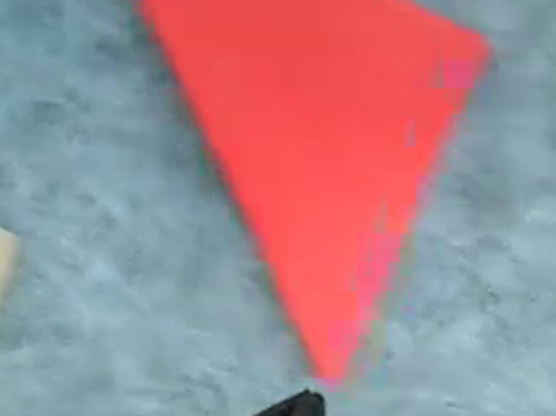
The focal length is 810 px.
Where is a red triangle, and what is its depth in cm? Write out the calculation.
Position in the image: (294, 82)
Edge pixels: (198, 122), (430, 11)
Apparent size = √((430 - 198)² + (122 - 11)²) = 257 px
Physical size ≈ 4.5 cm
Depth = focal length × physical size / apparent size = 810 × 4.5 / 257 = 14.2 cm
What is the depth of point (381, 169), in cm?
14.9
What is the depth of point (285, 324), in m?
0.156
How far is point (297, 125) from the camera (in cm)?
14.6
